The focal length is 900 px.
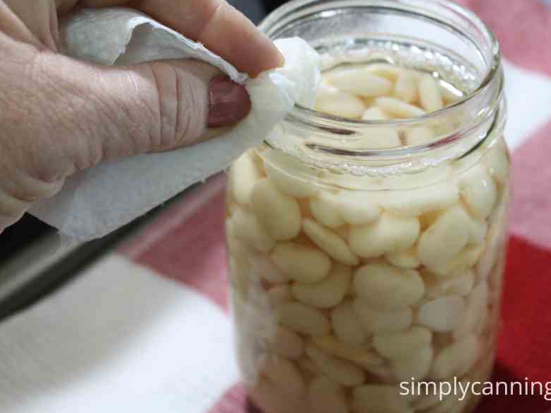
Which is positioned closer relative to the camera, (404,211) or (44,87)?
(44,87)

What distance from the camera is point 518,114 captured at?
1.98ft

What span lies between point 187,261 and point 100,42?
236 mm

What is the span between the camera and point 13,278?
0.50m

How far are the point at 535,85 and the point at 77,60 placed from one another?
0.41 metres

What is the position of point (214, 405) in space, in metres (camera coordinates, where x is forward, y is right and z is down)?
(0.44, -0.03, 0.10)

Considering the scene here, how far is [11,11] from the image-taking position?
273 mm

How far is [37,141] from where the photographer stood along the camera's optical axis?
0.88 ft

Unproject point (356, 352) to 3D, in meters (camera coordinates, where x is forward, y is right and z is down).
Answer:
(0.37, 0.03, 0.06)

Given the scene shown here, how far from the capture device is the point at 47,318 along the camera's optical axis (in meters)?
0.47

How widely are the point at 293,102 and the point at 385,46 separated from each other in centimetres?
12

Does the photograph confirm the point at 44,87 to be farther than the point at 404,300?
No

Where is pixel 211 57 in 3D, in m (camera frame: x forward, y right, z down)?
(0.31, -0.02, -0.05)

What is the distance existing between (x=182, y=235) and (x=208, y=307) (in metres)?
0.06

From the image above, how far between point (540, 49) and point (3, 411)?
44 cm

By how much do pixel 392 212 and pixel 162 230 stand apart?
0.71 feet

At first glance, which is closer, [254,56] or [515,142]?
[254,56]

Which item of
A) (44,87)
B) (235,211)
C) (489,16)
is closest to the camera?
(44,87)

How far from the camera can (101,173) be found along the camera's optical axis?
314 mm

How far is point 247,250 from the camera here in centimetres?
38

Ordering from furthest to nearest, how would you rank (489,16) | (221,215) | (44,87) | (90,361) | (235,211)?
(489,16) → (221,215) → (90,361) → (235,211) → (44,87)

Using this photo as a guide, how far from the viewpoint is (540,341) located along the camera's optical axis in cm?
47

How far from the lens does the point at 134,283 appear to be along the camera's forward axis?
500 mm
